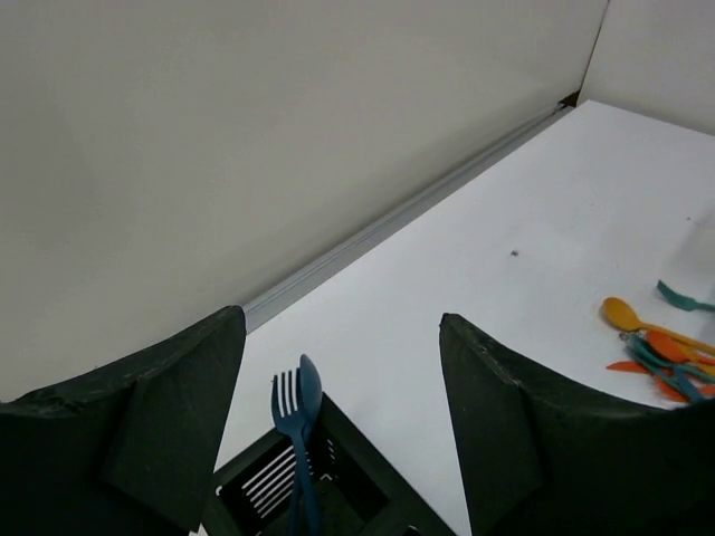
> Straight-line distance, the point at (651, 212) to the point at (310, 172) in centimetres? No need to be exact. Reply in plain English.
My estimate is 51 cm.
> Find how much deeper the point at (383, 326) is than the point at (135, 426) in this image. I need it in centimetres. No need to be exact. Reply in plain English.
The gap is 43 cm.
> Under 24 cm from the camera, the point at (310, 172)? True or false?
False.
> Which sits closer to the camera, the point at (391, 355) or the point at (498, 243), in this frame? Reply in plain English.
That's the point at (391, 355).
